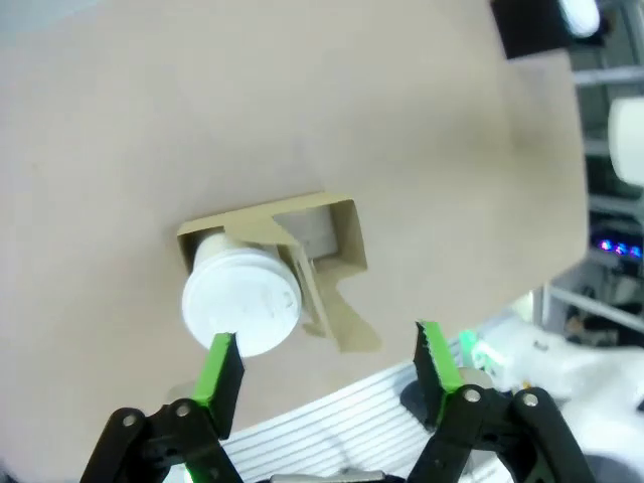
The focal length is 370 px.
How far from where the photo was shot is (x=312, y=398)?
1.659 feet

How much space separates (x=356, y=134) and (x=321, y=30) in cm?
14.2

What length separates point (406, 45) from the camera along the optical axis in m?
0.438

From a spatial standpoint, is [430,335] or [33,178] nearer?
[430,335]

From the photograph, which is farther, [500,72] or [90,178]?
[500,72]

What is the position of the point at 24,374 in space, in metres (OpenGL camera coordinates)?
(-0.409, -0.176, -0.360)

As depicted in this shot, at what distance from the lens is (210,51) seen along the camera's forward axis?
36.9 centimetres

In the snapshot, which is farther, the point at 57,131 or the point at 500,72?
the point at 500,72

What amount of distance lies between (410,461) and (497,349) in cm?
36.6

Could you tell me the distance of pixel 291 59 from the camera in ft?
1.309

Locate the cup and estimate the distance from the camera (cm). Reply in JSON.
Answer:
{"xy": [242, 302], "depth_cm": 25.8}

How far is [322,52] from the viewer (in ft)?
1.340

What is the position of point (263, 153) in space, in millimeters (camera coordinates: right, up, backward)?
(-69, 109, -415)

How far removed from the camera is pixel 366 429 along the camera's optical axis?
729 mm

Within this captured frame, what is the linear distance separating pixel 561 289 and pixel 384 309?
7.708ft

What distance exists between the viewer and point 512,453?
8.5 cm

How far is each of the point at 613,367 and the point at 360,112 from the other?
67.9 cm

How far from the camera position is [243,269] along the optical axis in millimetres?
250
